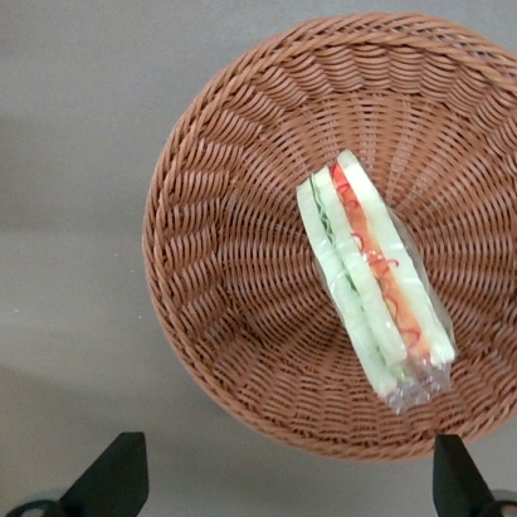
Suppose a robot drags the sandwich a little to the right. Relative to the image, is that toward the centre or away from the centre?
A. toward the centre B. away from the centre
B
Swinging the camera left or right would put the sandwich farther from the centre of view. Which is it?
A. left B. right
A
